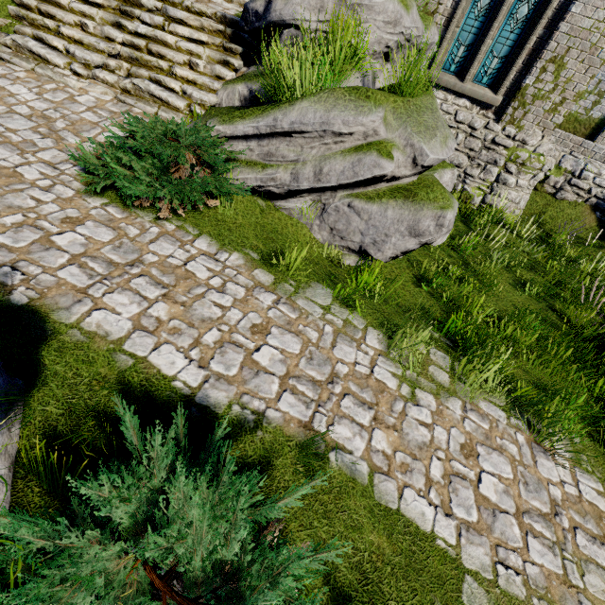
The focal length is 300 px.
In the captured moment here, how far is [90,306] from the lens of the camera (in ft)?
10.3

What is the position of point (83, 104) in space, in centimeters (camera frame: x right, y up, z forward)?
(-406, 367, 561)

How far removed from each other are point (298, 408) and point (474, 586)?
6.75 ft

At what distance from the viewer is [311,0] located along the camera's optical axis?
5312mm

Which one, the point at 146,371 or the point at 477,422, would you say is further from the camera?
the point at 477,422

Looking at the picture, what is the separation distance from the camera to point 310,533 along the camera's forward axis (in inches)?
95.7

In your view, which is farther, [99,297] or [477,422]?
[477,422]

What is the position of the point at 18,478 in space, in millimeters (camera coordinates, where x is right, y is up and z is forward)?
(-1966, -1220, 2094)

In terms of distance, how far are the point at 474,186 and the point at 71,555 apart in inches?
474

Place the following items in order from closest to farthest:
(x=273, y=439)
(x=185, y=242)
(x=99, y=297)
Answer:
(x=273, y=439) → (x=99, y=297) → (x=185, y=242)

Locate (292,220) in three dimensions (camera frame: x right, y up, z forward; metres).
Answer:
(-0.19, 1.53, 5.67)

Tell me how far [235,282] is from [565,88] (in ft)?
35.2

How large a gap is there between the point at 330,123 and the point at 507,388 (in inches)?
178

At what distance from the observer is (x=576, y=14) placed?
741 centimetres

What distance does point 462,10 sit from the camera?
27.1ft

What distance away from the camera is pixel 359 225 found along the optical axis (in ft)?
17.5

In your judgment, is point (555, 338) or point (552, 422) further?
point (555, 338)

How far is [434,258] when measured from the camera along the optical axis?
6.97 m

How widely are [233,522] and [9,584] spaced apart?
1.37 m

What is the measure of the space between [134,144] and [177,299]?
2.44 meters

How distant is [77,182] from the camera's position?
14.4 ft

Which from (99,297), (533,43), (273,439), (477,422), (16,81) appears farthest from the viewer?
(533,43)

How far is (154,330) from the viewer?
3.20m
